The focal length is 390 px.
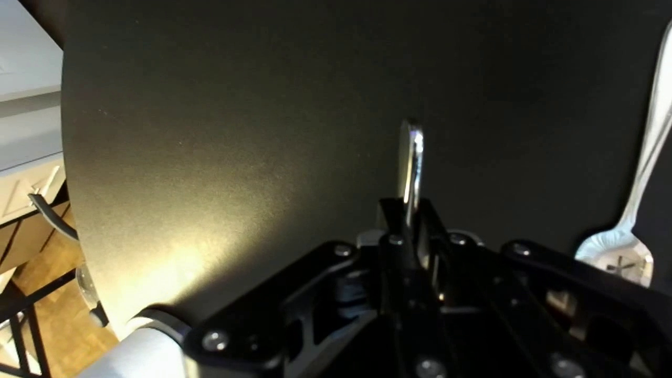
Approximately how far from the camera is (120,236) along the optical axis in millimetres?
450

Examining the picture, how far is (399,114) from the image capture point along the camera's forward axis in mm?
254

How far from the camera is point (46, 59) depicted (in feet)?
3.769

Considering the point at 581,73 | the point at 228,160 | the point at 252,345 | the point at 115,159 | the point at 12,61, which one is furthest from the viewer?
the point at 12,61

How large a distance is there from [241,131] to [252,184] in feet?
0.154

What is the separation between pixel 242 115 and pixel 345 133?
89 millimetres

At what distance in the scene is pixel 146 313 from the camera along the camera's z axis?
48.3cm

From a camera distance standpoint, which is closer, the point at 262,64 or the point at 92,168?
the point at 262,64

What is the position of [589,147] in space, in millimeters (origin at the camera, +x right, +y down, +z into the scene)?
(141, -24, 217)

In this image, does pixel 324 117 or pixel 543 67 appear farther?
pixel 324 117

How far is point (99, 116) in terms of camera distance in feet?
1.241

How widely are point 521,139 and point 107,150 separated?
0.383 meters

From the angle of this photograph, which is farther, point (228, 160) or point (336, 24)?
point (228, 160)

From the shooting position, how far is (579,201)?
23.0 cm

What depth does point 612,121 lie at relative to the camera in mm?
207

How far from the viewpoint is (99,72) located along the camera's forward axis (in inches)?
13.90

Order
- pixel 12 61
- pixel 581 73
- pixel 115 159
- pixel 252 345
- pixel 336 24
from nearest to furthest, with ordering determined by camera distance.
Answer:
pixel 252 345
pixel 581 73
pixel 336 24
pixel 115 159
pixel 12 61

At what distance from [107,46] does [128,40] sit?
27 mm

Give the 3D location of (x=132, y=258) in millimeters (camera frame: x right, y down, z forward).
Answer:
(-246, 82, 459)

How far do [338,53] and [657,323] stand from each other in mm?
217

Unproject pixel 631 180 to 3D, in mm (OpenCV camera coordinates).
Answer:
(163, -5, 215)

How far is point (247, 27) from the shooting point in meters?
0.273

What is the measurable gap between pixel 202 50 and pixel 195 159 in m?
0.099
